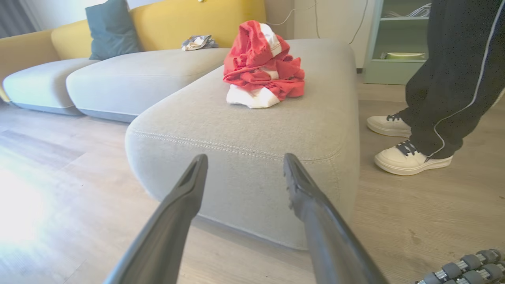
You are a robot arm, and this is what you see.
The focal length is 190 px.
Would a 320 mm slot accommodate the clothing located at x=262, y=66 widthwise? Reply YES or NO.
YES.
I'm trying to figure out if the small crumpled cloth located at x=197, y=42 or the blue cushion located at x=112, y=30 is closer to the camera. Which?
The small crumpled cloth.
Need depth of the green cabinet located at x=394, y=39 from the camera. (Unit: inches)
53.7 in.
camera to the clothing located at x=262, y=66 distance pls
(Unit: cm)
42.0 cm.
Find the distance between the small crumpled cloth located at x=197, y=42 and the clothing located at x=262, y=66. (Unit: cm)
87.0 cm.
